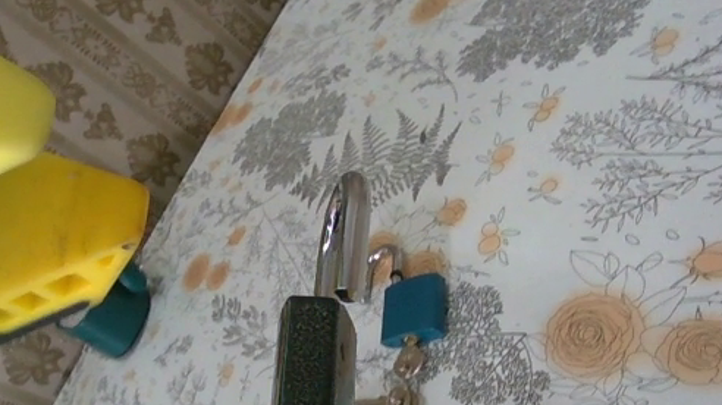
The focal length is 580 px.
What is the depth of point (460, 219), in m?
0.333
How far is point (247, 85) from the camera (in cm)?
66.1
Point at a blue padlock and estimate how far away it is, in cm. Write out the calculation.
Pixel: (416, 301)
Opposite edges: (414, 278), (414, 344)
Size in pixels = 344 - 278 = 66 px
Real size ≈ 3.7 cm
Depth = focal length · real size / size in pixels = 580 · 3.7 / 66 = 32.5 cm
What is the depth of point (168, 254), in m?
0.593
